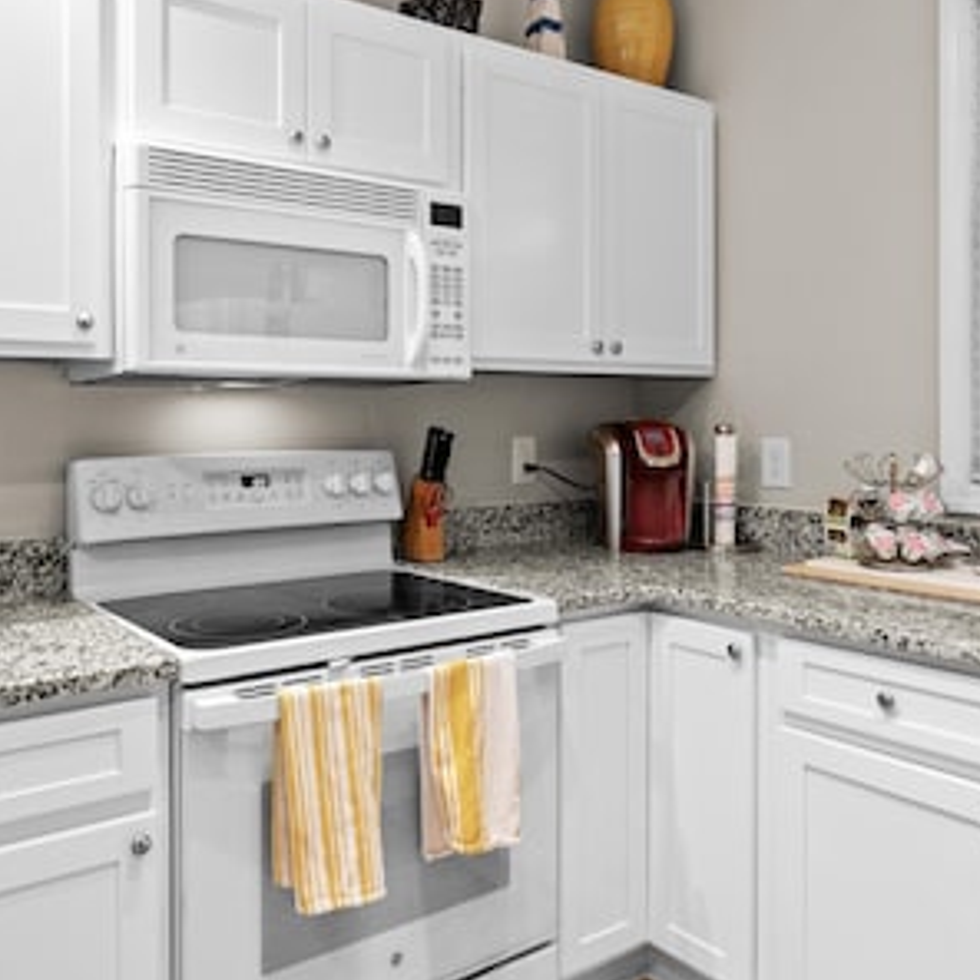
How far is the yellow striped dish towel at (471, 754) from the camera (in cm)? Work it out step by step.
Endpoints: (470, 655), (469, 856)
Physical size ≈ 34.2 cm
Size in the image = √((470 − 469)² + (856 − 655)²) = 201 px
Focal length ≈ 1050 px
Distance = focal length × physical size / size in the image = 1050 × 34.2 / 201 = 178.7 cm
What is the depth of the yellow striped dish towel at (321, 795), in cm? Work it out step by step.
Endpoints: (327, 680), (330, 913)
Physical size ≈ 36.0 cm
Size in the image = √((330 − 327)² + (913 − 680)²) = 233 px
Distance = focal length × physical size / size in the image = 1050 × 36.0 / 233 = 162.2 cm
